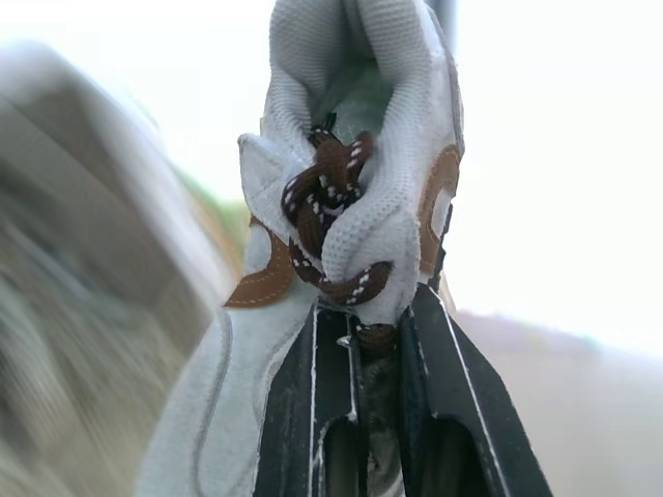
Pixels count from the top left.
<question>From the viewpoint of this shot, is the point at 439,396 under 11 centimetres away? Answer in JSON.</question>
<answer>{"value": true}</answer>
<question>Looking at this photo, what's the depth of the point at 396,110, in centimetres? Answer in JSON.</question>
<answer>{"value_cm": 8.2}</answer>
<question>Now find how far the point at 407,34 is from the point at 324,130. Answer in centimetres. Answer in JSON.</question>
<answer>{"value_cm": 2.6}</answer>
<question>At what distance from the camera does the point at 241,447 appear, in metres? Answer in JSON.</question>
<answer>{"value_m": 0.089}</answer>
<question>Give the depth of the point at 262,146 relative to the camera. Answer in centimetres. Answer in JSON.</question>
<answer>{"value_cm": 8.7}</answer>
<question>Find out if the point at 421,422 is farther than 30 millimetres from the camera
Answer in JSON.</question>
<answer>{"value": true}</answer>
